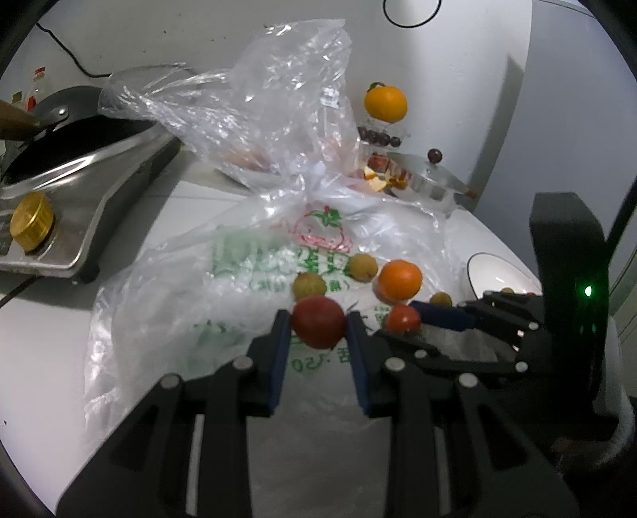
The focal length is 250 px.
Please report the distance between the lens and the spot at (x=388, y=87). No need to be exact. Maybe 0.41m.
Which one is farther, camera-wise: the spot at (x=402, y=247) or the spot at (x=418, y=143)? The spot at (x=418, y=143) is the more distant one.
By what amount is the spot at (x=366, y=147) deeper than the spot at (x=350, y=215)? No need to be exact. Roughly 0.22m farther from the camera.
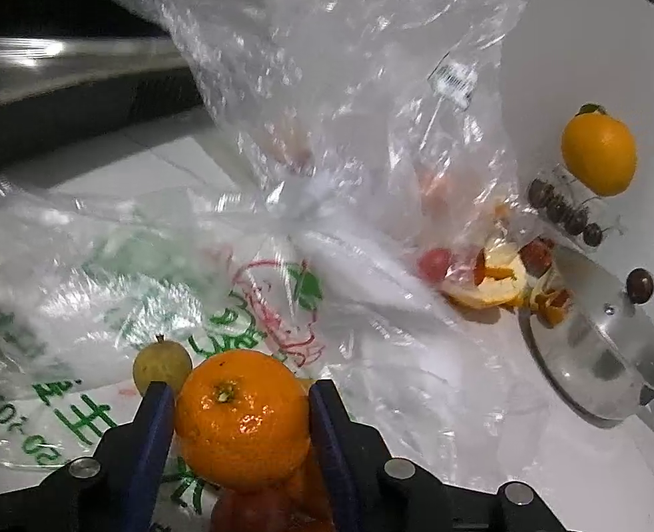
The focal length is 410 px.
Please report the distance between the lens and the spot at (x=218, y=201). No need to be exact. Maybe 0.20m.
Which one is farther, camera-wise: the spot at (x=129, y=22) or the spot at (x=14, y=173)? The spot at (x=129, y=22) is the more distant one.
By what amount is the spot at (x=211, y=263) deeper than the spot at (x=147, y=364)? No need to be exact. Roughly 0.05m farther from the camera.
